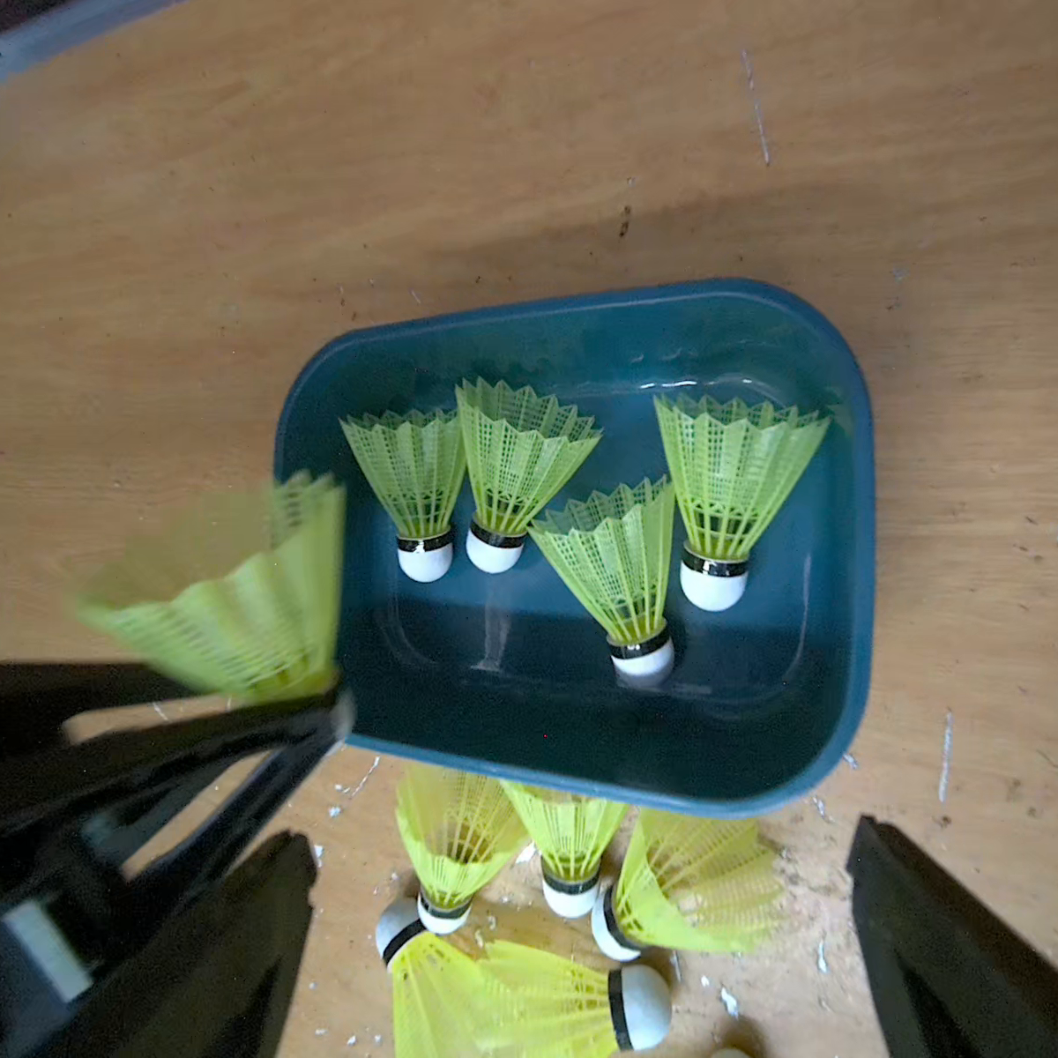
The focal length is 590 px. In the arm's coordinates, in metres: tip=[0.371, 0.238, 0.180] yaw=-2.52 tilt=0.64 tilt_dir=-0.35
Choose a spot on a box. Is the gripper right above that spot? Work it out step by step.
Box: pixel (504, 651)
Going straight down, the gripper lands at: (717, 677)
Gap right in the image ≈ -0.100 m
Gap up in the image ≈ 0.004 m
Image right, in the arm's axes = (cos(yaw), sin(yaw)) = (cos(-2.52), sin(-2.52)) = (-0.813, -0.582)
Image up, in the arm's axes = (-sin(yaw), cos(yaw)) = (0.582, -0.813)
Move = gap right × image right + gap up × image up = -0.100 × (-0.813, -0.582) + 0.004 × (0.582, -0.813) = (0.084, 0.055) m
Goal = tip + move = (0.371, 0.238) + (0.084, 0.055) = (0.455, 0.293) m
Distance to move = √(0.084² + 0.055²) = 0.100 m
Lined up (within 0.02 m)? 0.100 ≥ 0.02, so no
